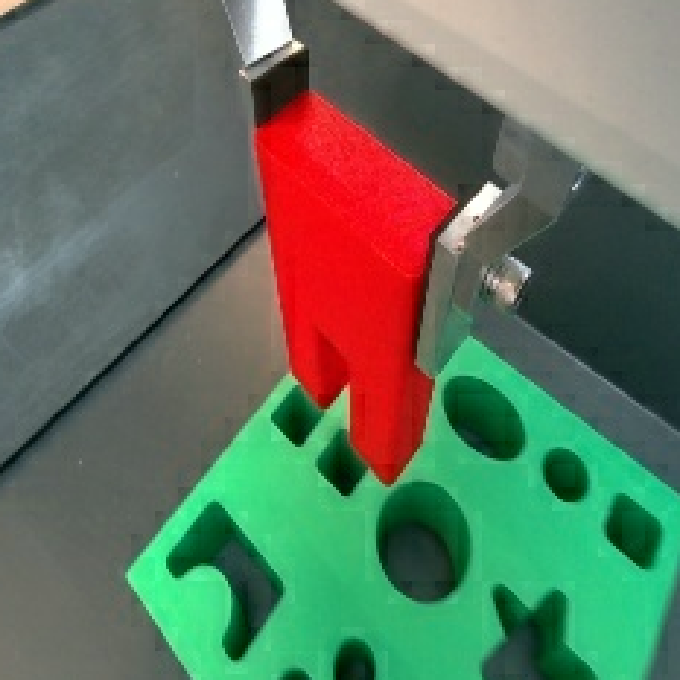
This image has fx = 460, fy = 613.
What's the camera's distance to the point at (94, 415)?
A. 22.7 cm B. 35.3 cm
B
Which is the more faraway one, the board at (290, 561) or the point at (477, 380)?
A. the board at (290, 561) B. the point at (477, 380)
B
When you look at this picture and think about how far things are from the camera, which would you say is nearer, the point at (202, 319) or the point at (159, 445)?
A. the point at (202, 319) B. the point at (159, 445)
B
how far the board at (290, 561) from the point at (202, 51)
A. 60.3 cm B. 21.6 cm C. 36.1 cm D. 100.9 cm
C
Tell me which of the point at (13, 456) and the point at (202, 51) sits nearer to the lens.
A. the point at (13, 456) B. the point at (202, 51)
A
From the point at (202, 319), how far is the point at (509, 503)?
A. 26.8 cm B. 54.7 cm C. 13.1 cm
A
Estimate the distance between the camera and the point at (509, 503).
A. 52.8 cm B. 106.0 cm C. 213.0 cm D. 26.3 cm
D
Estimate the real-world distance between the point at (477, 380) and the point at (13, 456).
A. 23.6 cm B. 34.2 cm
B
